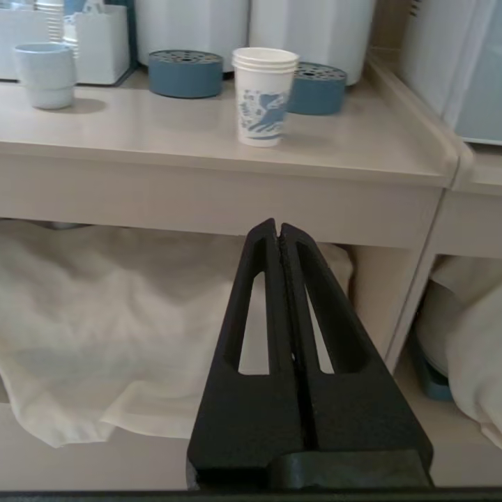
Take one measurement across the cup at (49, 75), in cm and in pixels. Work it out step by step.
Physical size ≈ 7.1 cm
Endpoints: (19, 78), (75, 73)
Size in the image = √((75 − 19)² + (78 − 73)²) = 56 px
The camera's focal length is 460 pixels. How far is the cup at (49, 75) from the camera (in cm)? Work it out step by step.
Depth = focal length × physical size / size in the image = 460 × 7.1 / 56 = 58.3 cm
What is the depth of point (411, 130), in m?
0.61
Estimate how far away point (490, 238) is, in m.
0.56
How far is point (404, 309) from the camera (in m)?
0.63
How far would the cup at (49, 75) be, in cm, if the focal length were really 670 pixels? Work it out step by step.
Depth = focal length × physical size / size in the image = 670 × 7.1 / 56 = 84.9 cm
